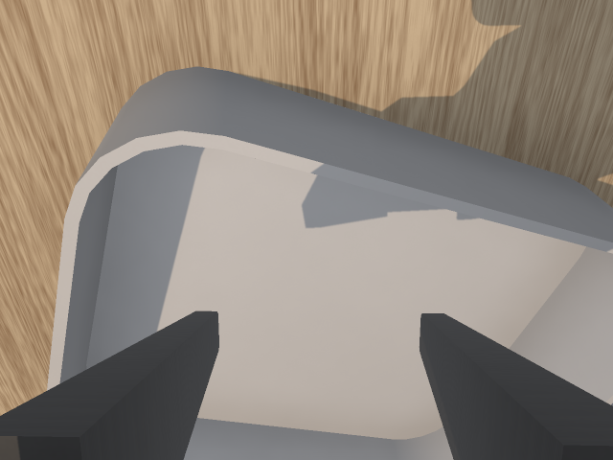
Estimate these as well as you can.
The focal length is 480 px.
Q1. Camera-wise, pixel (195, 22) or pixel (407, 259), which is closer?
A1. For pixel (195, 22) versus pixel (407, 259), closer to the camera is pixel (195, 22).

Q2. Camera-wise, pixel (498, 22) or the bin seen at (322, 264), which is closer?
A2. For pixel (498, 22) versus the bin seen at (322, 264), closer to the camera is pixel (498, 22).

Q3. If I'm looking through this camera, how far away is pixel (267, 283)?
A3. Pixel (267, 283) lies at roughly 24.4 cm from the camera.

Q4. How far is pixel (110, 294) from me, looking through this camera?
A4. From the lens, pixel (110, 294) is about 23.6 cm away.

